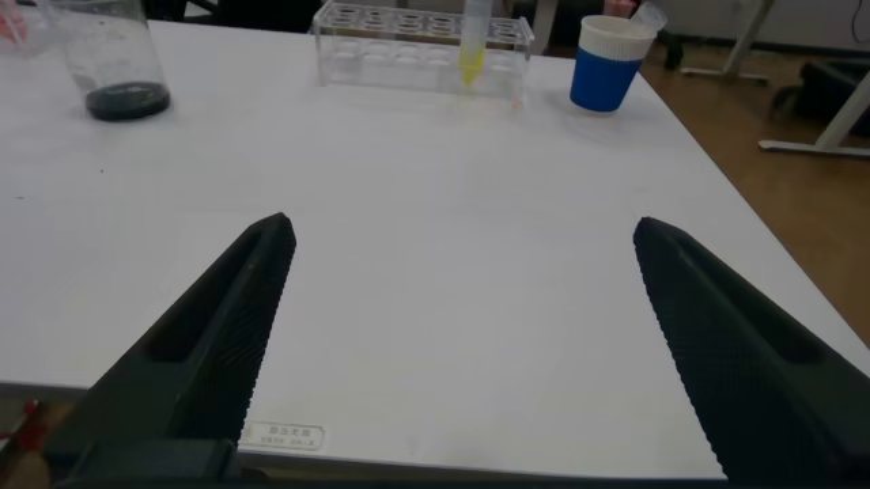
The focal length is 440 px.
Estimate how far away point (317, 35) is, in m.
0.49
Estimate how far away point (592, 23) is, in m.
0.48
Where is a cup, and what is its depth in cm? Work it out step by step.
Pixel: (617, 40)
Opposite edges: (577, 59), (637, 69)
Size in the image = √((637 - 577)² + (69 - 59)²) = 61 px
Actual size ≈ 6.3 cm
Distance from the camera = focal length · actual size / size in the image = 440 · 6.3 / 61 = 45.4 cm
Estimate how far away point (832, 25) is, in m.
3.18
